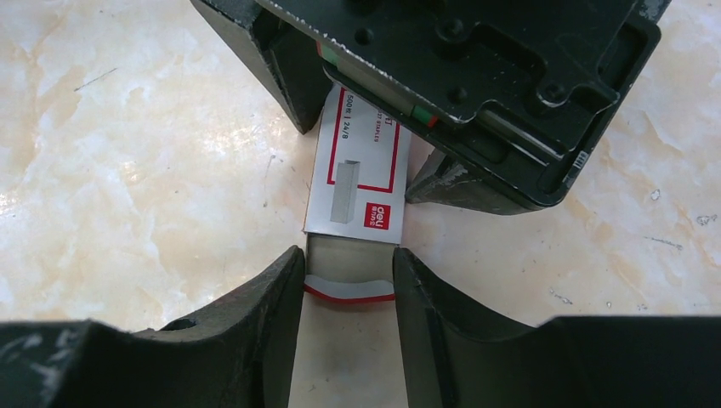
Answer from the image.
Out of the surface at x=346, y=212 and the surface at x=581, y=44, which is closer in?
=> surface at x=581, y=44
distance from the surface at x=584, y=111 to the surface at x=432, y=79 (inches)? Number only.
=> 1.1
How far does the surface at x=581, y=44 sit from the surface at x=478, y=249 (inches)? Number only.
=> 4.2
